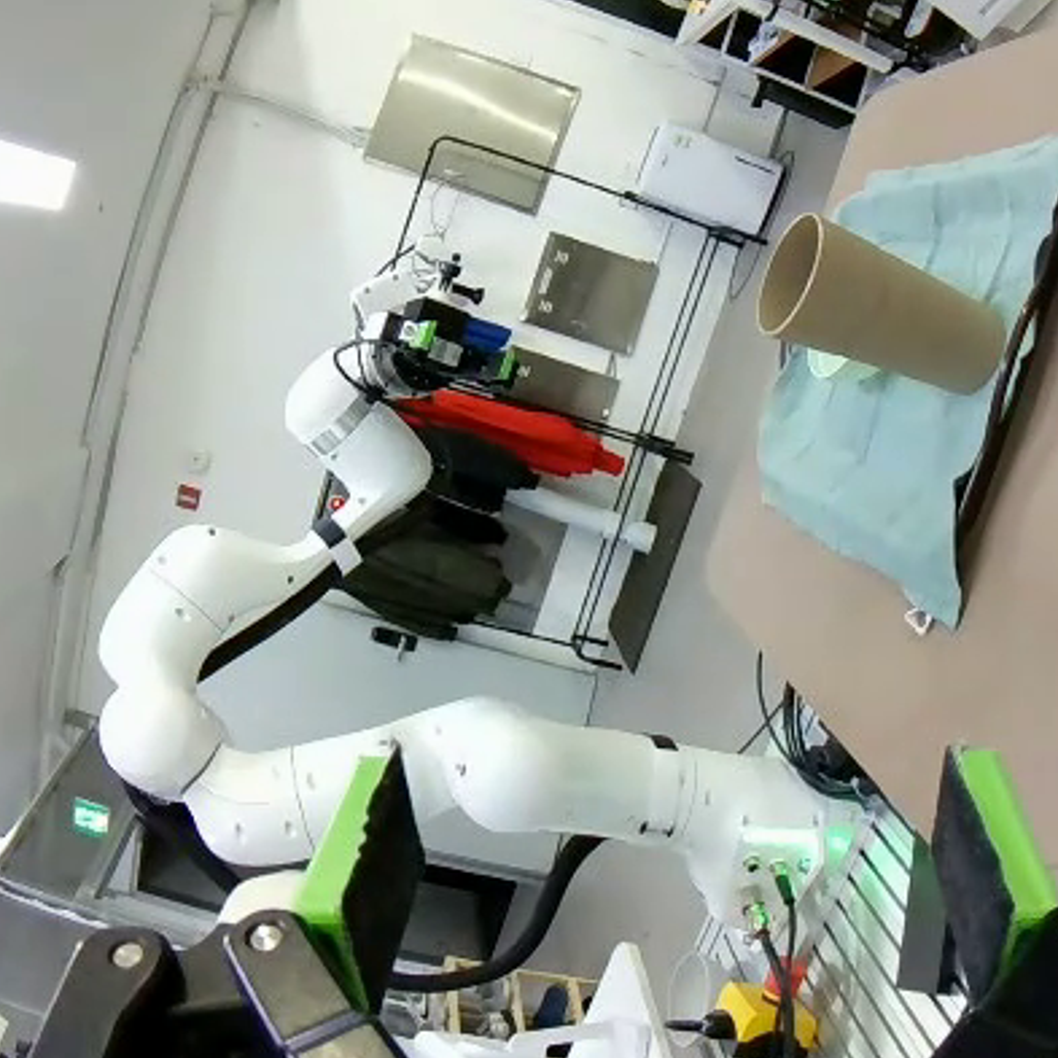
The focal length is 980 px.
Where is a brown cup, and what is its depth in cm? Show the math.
Position in the image: (841, 297)
Opposite edges: (868, 362), (899, 259)
Apparent size = sqrt((899 - 868)^2 + (362 - 259)^2) = 108 px
Real size: about 7.1 cm
Distance = focal length * real size / apparent size = 980 * 7.1 / 108 = 64.4 cm
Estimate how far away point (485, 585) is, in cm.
390.5
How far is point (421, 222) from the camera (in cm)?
383.0
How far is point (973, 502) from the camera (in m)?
0.62
